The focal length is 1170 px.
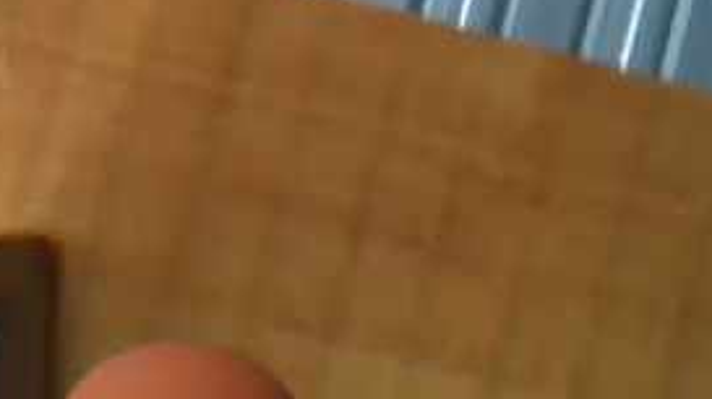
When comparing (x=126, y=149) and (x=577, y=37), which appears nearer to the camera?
(x=126, y=149)

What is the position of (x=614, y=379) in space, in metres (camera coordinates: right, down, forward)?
(0.120, 0.084, 0.588)

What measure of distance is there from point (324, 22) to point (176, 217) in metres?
0.118

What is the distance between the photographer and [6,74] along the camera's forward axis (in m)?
0.542

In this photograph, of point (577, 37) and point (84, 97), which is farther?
point (577, 37)

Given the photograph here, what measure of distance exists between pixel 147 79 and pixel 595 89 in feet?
0.710

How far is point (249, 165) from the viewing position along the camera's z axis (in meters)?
0.561

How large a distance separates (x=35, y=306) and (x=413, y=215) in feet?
0.602

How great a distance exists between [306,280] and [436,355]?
7.1 centimetres

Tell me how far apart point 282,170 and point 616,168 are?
16.0cm

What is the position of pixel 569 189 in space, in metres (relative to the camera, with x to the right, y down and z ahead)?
(0.101, -0.006, 0.585)

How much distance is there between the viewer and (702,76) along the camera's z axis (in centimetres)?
59.9

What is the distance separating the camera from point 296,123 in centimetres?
56.4

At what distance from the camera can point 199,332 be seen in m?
0.556

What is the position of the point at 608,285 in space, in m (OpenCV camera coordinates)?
(0.119, 0.040, 0.588)

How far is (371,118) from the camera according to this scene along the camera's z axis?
57.0 centimetres

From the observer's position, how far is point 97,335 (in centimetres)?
54.9

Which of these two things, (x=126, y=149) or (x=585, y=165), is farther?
(x=585, y=165)

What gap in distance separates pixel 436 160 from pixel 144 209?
14.2 centimetres

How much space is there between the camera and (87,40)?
0.548 meters

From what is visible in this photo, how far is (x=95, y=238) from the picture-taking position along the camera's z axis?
1.800ft
